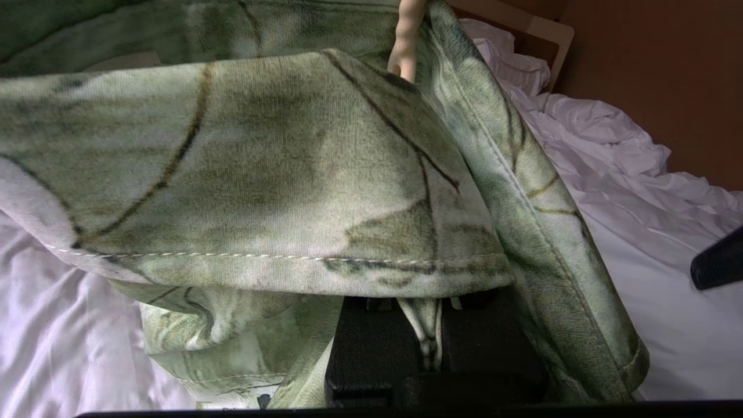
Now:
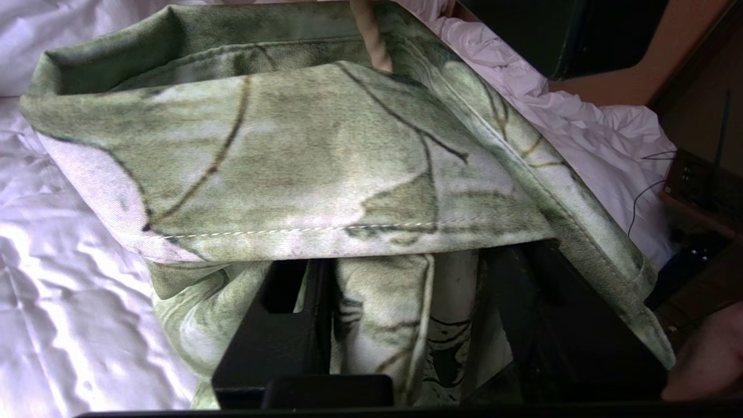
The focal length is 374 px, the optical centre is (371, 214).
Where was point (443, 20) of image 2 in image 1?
[547, 96]
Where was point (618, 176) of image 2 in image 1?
out of view
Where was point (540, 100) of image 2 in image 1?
[657, 180]
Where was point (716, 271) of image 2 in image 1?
out of view
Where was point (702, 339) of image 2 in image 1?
out of view
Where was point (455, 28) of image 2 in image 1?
[562, 104]
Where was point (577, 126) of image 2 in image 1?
[705, 211]
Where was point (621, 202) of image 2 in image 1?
out of view
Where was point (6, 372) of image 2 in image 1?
[179, 393]
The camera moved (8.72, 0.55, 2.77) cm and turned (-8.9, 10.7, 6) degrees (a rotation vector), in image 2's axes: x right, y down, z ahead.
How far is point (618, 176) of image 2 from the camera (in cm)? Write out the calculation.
Match in image 1: out of view, so can't triangulate
Depth ≈ 101.4 cm
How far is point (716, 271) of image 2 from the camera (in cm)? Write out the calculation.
Match in image 1: out of view, so can't triangulate
Depth ≈ 90.6 cm
